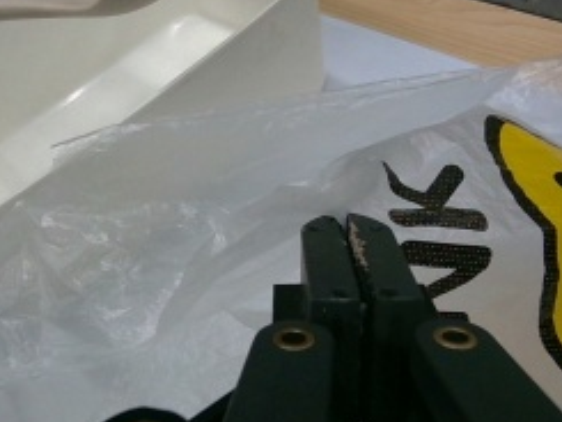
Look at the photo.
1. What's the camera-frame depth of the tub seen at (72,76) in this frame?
409 millimetres
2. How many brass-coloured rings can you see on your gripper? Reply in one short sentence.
There are two brass-coloured rings on my gripper.
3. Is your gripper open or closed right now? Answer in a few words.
Closed, or very nearly so.
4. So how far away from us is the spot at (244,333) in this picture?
259 millimetres
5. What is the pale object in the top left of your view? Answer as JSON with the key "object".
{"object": "white plastic container"}
